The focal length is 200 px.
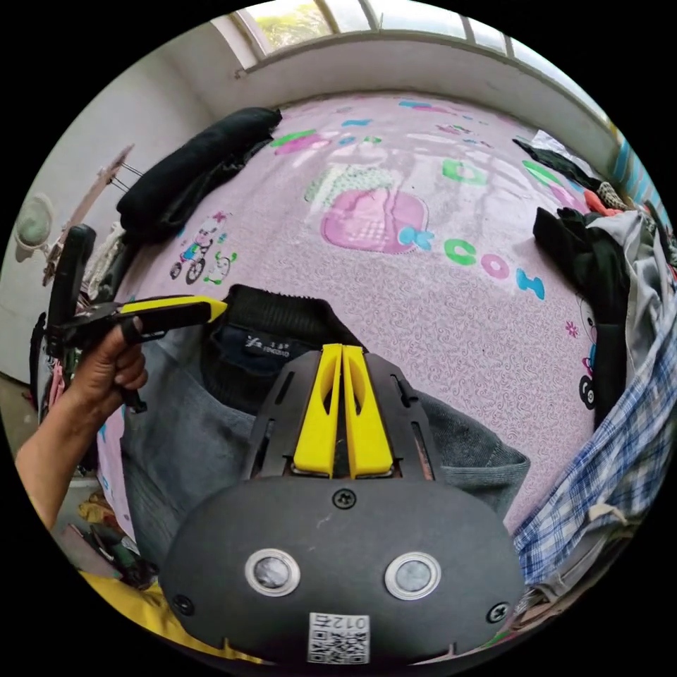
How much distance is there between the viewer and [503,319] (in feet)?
0.586

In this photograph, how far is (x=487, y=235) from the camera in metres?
0.207

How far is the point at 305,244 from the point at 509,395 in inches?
12.40

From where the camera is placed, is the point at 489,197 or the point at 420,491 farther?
the point at 489,197

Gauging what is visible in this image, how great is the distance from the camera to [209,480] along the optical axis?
16.8 cm

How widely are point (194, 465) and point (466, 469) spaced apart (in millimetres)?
291

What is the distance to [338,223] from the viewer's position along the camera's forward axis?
0.836 feet

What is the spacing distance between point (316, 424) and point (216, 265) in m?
0.347

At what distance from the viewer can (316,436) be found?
0.216 feet

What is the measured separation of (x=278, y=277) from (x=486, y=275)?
26.9 centimetres

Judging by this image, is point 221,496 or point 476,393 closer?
point 221,496

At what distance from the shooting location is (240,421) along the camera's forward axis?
174 mm

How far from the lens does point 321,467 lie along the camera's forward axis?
57 millimetres

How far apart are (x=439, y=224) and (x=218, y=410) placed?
1.178 ft

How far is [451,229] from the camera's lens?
0.220 metres

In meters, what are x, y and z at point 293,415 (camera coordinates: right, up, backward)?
(-0.018, -0.028, -0.073)

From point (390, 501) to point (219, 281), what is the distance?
34.5cm

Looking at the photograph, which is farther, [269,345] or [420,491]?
[269,345]

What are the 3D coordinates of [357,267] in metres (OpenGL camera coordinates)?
(0.021, 0.093, -0.230)

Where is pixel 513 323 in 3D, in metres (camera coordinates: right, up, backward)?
(0.201, 0.024, -0.175)

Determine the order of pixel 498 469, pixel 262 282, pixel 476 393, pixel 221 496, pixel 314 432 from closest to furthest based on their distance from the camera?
pixel 221 496
pixel 314 432
pixel 498 469
pixel 476 393
pixel 262 282

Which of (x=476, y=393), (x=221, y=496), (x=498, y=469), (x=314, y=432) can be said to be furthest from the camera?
(x=476, y=393)

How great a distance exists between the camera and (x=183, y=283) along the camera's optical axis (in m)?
0.308
